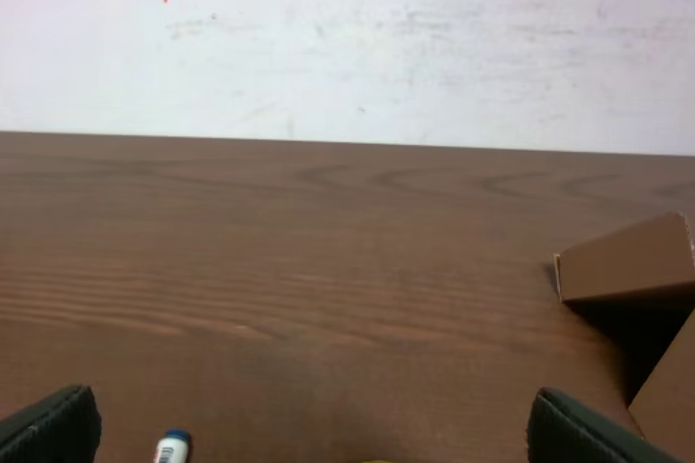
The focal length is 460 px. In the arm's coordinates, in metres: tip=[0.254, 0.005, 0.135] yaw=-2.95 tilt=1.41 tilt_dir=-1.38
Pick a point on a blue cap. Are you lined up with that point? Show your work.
Blue cap: at (176, 434)
Going straight down, the gripper lands: below the picture
Offset right in the picture ≈ -0.066 m
Offset up in the picture ≈ 0.081 m
Picture right, in the arm's axes = (cos(yaw), sin(yaw)) = (cos(-2.95), sin(-2.95)) = (-0.982, -0.190)
Picture up, in the arm's axes = (-sin(yaw), cos(yaw)) = (0.190, -0.982)
Move = offset right · picture right + offset up · picture up = -0.066 · (-0.982, -0.190) + 0.081 · (0.190, -0.982) = (0.080, -0.067) m
Target = tip + move = (0.254, 0.005) + (0.080, -0.067) = (0.334, -0.062) m
Length of the move = √(0.080² + (-0.067)²) = 0.104 m
Lined up (within 0.02 m)? 0.104 ≥ 0.02, so no
